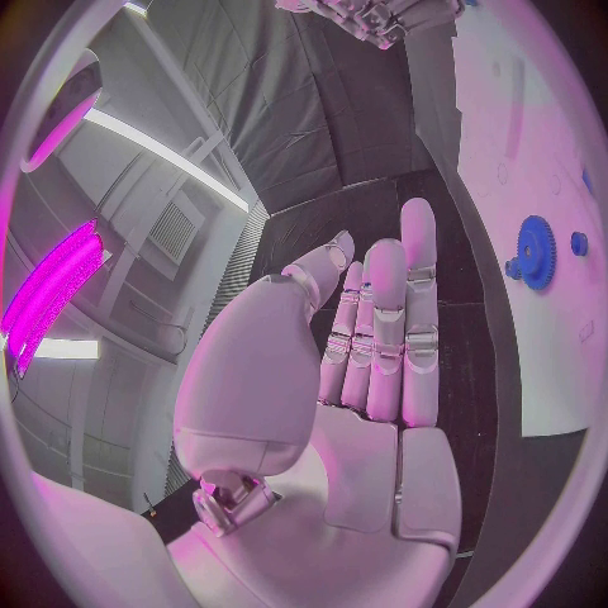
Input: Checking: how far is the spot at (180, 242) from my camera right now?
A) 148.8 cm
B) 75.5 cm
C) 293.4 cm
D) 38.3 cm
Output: A
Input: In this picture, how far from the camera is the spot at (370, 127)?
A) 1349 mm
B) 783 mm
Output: B
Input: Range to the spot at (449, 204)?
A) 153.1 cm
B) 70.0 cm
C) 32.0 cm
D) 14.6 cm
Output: B
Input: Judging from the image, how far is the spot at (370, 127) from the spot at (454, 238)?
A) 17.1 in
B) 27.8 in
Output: B
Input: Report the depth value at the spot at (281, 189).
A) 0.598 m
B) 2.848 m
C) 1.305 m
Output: C
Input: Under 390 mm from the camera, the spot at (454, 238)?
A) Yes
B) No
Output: B
